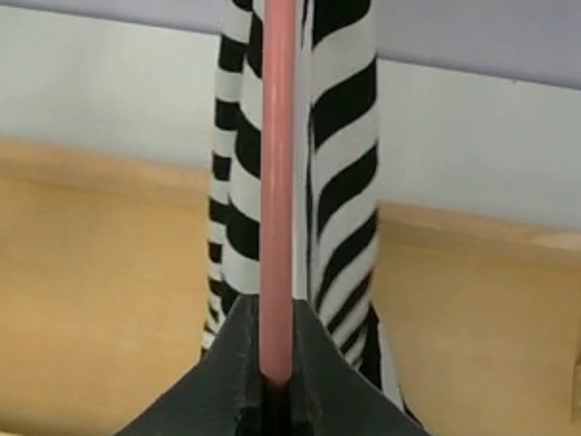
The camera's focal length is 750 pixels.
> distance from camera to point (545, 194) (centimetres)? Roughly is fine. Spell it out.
Sixty-six centimetres.
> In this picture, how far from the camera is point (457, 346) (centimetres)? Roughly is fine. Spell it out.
Sixty centimetres.
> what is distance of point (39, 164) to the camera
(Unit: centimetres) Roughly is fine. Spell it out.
Sixty-one centimetres.
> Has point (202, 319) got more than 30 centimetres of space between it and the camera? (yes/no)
Yes.
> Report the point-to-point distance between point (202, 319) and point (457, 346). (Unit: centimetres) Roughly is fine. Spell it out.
Twenty-one centimetres.
